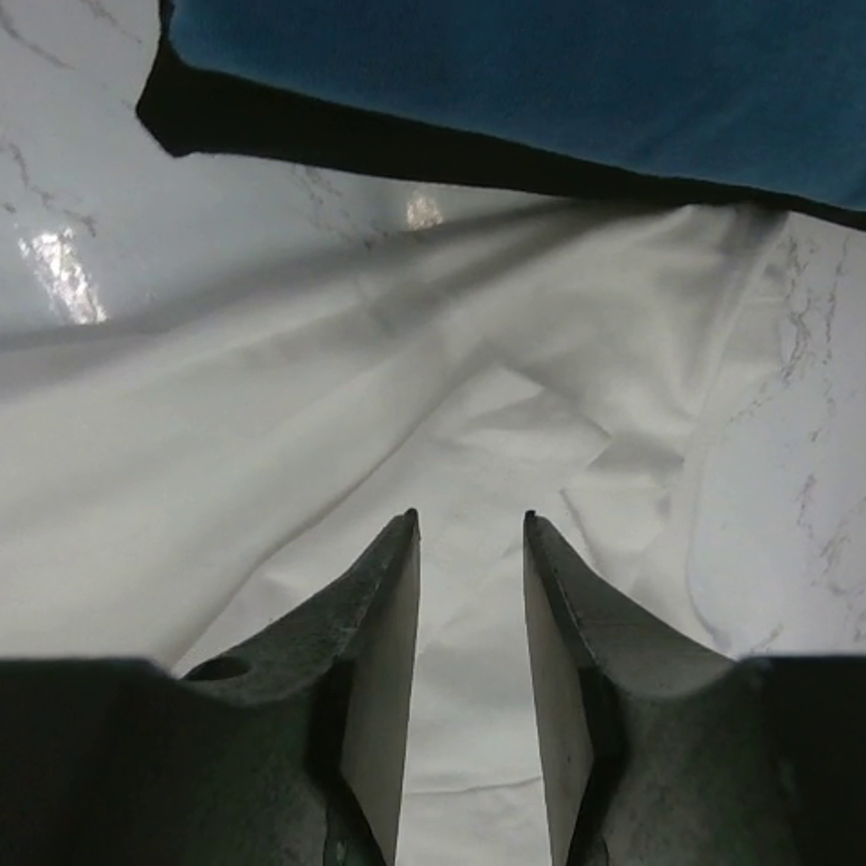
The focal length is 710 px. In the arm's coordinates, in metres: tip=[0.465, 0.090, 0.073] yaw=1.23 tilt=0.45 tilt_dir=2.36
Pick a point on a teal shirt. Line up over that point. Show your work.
Teal shirt: pixel (626, 82)
Spot straight below the gripper: (430, 424)
Gap right in the image ~ 0.024 m
Gap up in the image ~ 0.086 m
Image right, in the arm's axes = (cos(yaw), sin(yaw)) = (cos(1.23), sin(1.23)) = (0.334, 0.942)
Image up, in the arm's axes = (-sin(yaw), cos(yaw)) = (-0.942, 0.334)
Move = gap right * image right + gap up * image up = 0.024 * (0.334, 0.942) + 0.086 * (-0.942, 0.334) = (-0.073, 0.051) m
Goal = tip + move = (0.465, 0.090) + (-0.073, 0.051) = (0.392, 0.141) m
Distance to move = sqrt((-0.073)**2 + 0.051**2) = 0.089 m
Lined up already (within 0.02 m)? 0.089 >= 0.02, so no
